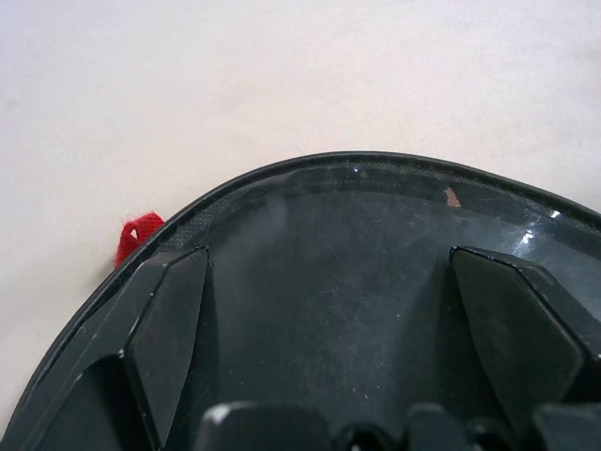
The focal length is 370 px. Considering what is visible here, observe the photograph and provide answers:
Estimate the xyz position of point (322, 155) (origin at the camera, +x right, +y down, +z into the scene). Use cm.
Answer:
(0.8, -2.5, 13.0)

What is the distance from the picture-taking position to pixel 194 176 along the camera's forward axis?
0.467 feet

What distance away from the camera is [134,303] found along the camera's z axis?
6.5 centimetres

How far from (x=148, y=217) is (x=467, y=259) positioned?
9.6cm

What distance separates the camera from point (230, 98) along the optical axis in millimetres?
172

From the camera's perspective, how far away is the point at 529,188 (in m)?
0.116

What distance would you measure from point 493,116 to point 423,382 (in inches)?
4.80

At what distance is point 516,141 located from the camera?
14.7 cm

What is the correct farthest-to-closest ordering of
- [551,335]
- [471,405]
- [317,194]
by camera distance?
[317,194] > [471,405] > [551,335]

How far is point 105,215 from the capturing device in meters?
0.131

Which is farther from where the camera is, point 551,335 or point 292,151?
point 292,151

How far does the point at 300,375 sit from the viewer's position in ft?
0.298

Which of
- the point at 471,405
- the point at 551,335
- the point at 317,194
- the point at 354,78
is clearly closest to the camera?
the point at 551,335

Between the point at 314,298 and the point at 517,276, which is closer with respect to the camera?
the point at 517,276

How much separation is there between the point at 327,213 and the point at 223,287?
0.128 ft

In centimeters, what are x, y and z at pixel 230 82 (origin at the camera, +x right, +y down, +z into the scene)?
(-3.4, -7.1, 18.0)

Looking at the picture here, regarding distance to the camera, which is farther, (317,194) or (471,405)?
(317,194)

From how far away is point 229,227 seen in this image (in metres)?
0.113

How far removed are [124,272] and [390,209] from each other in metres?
0.080

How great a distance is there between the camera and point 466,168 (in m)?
0.122

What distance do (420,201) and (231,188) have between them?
0.061 meters

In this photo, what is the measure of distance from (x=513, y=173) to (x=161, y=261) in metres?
0.127

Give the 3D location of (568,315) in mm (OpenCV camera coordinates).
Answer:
(46, 15, 63)
